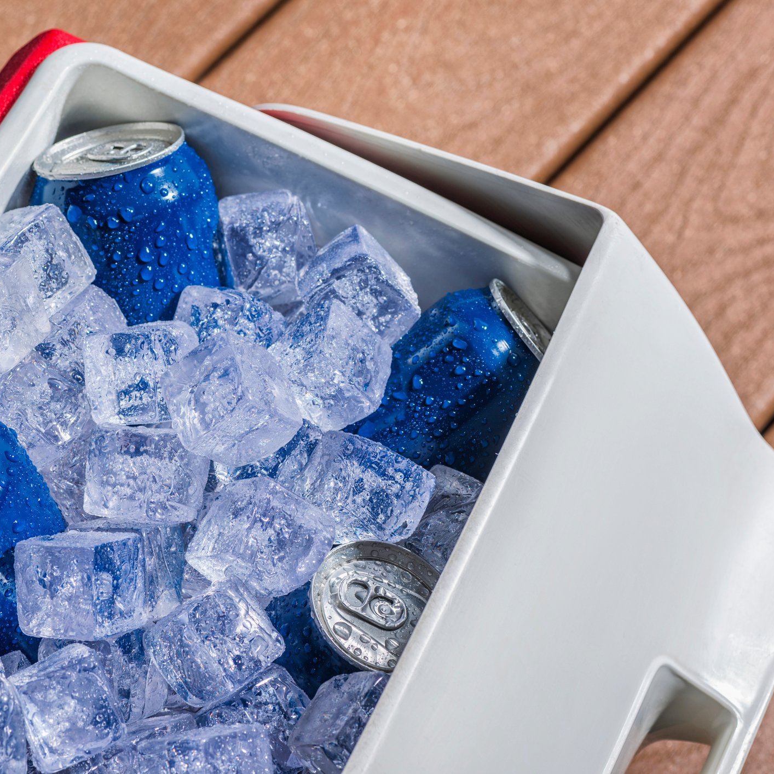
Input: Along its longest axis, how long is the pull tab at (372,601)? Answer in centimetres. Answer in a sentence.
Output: It comes to about 2.4 centimetres.
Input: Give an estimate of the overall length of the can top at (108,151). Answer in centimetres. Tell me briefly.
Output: Best guess, 5.6 centimetres.
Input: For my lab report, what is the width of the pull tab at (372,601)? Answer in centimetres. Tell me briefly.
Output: roughly 1.4 centimetres
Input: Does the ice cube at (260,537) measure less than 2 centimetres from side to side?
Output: Nope.
